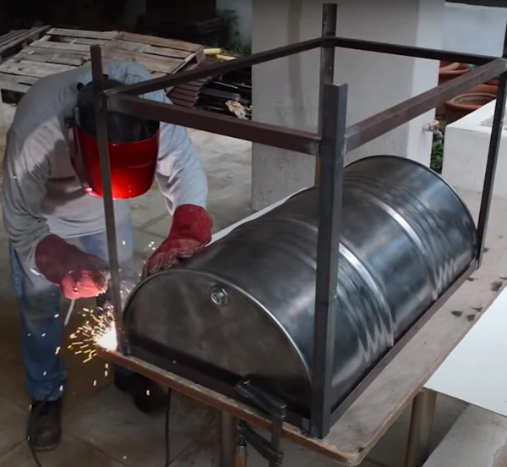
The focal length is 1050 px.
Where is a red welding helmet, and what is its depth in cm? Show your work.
Position in the image: (120, 145)
Opposite edges: (78, 85), (143, 193)
Apparent span = √((143 - 78)² + (193 - 85)²) = 126 px
Physical span ≈ 32.8 cm
Depth = focal length × physical span / apparent span = 1050 × 32.8 / 126 = 273.3 cm
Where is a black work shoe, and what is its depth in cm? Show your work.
Position in the image: (142, 392)
Opposite edges: (115, 372), (164, 408)
Apparent span = √((164 - 115)² + (408 - 372)²) = 61 px
Physical span ≈ 21.2 cm
Depth = focal length × physical span / apparent span = 1050 × 21.2 / 61 = 364.9 cm
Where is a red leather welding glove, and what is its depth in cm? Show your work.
Position in the image: (71, 268)
Opposite edges: (37, 247), (106, 289)
Apparent span = √((106 - 37)² + (289 - 247)²) = 81 px
Physical span ≈ 22.4 cm
Depth = focal length × physical span / apparent span = 1050 × 22.4 / 81 = 290.4 cm
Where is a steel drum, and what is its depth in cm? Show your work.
Position in the image: (279, 285)
Opposite edges: (132, 354), (469, 214)
Apparent span = √((469 - 132)² + (354 - 214)²) = 365 px
Physical span ≈ 85.5 cm
Depth = focal length × physical span / apparent span = 1050 × 85.5 / 365 = 246.0 cm
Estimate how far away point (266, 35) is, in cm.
501.0
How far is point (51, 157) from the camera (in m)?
3.059
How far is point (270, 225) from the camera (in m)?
2.558
